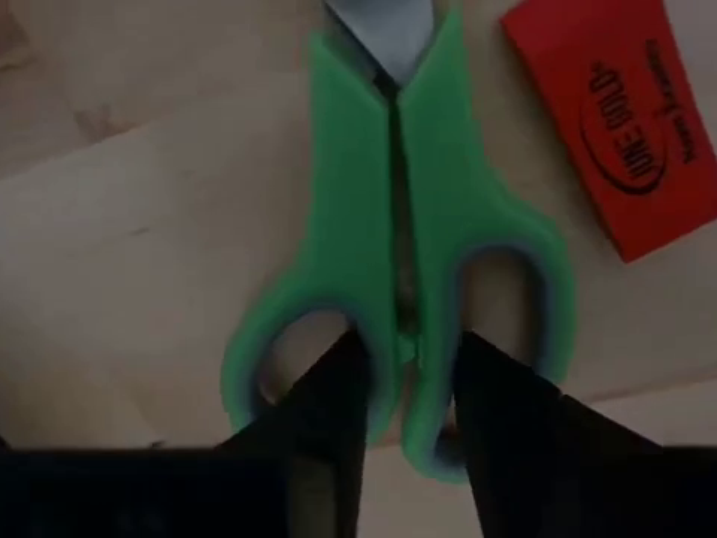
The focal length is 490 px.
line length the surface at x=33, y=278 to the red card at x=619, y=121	124 mm
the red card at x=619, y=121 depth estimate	81 mm
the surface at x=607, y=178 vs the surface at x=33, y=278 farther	The surface at x=33, y=278
